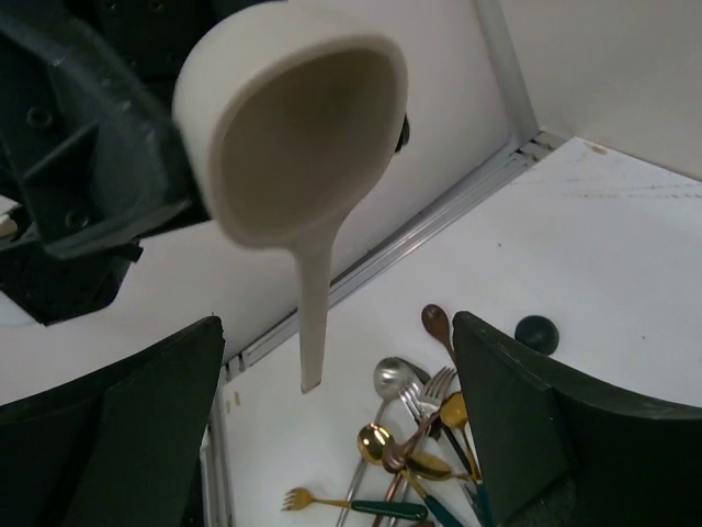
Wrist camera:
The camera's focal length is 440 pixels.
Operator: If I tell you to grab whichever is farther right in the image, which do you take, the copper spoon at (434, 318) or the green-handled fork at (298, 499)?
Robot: the copper spoon
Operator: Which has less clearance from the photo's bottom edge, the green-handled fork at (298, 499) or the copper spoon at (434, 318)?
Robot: the green-handled fork
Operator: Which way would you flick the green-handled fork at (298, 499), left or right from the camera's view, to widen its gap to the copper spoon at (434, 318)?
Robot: left
